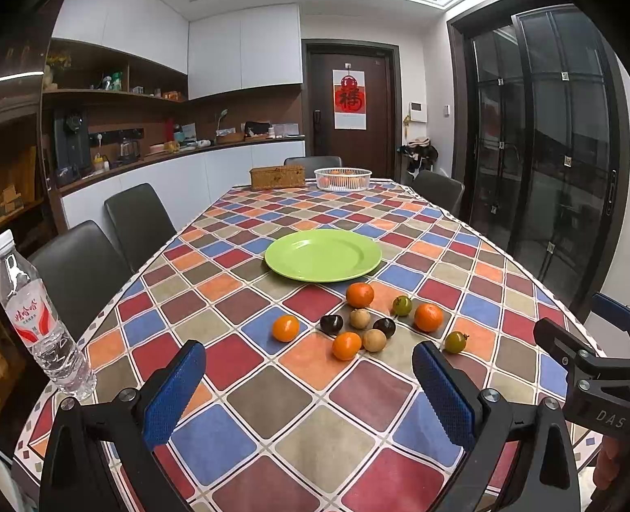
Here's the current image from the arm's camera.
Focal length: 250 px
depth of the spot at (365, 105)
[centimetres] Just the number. 224.2
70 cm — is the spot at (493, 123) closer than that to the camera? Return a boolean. False
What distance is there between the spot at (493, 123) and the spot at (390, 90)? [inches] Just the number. 47.5
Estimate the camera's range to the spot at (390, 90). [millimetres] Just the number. 2132
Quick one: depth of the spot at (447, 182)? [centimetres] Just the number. 83.5
